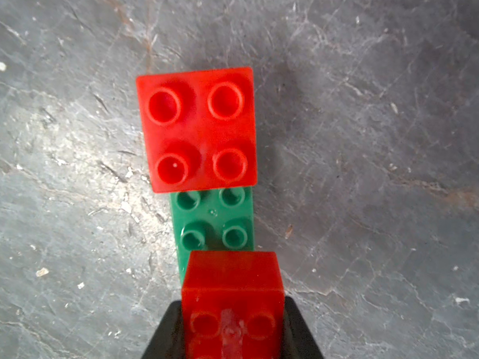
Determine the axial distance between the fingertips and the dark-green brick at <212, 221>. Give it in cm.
1.9 cm
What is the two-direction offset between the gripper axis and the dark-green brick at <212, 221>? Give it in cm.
left by 0.7 cm, then up by 2.8 cm
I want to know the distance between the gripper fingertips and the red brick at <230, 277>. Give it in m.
0.021 m
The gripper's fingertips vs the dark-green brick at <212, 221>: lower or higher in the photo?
lower
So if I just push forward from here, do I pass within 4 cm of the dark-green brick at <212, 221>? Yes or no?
yes
